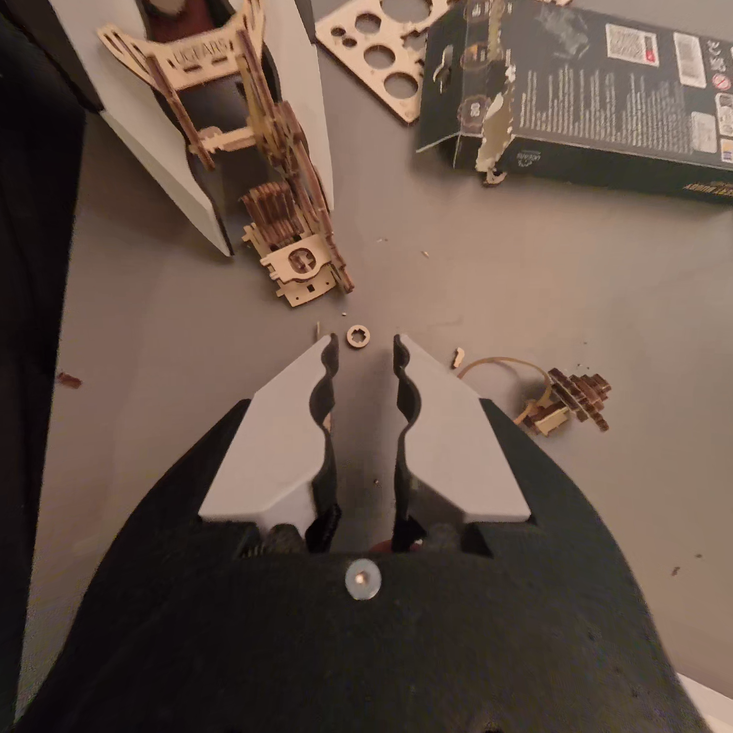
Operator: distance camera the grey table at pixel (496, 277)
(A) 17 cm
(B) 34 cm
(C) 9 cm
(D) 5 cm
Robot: A
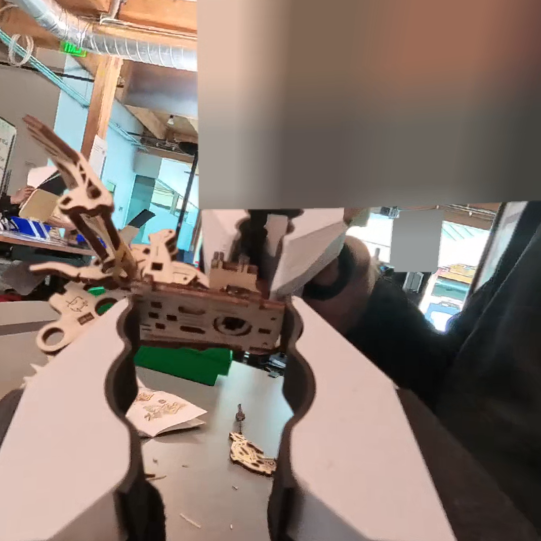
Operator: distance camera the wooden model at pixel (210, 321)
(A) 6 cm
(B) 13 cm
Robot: B
